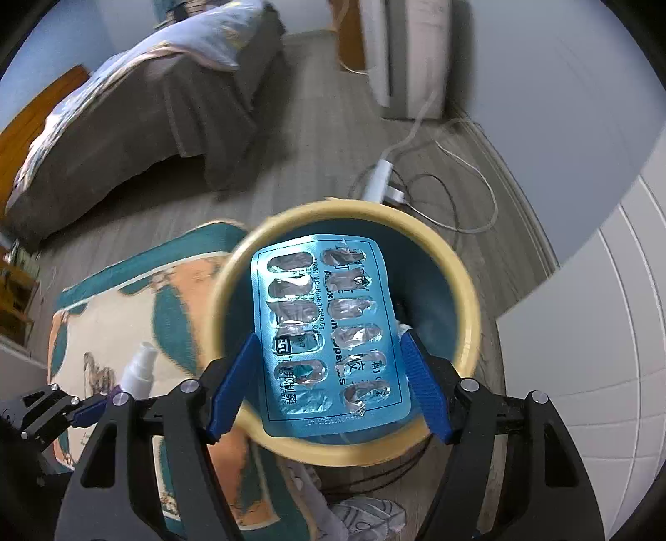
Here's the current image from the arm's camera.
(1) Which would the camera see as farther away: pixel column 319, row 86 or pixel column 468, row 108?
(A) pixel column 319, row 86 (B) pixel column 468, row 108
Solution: A
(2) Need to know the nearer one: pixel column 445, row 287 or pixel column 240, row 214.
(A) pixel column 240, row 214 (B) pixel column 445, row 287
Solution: B
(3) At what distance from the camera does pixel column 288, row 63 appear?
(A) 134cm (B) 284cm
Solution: A
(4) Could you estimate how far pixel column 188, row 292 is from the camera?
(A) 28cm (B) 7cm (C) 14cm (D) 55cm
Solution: A
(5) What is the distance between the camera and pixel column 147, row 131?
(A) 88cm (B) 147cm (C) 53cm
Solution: C
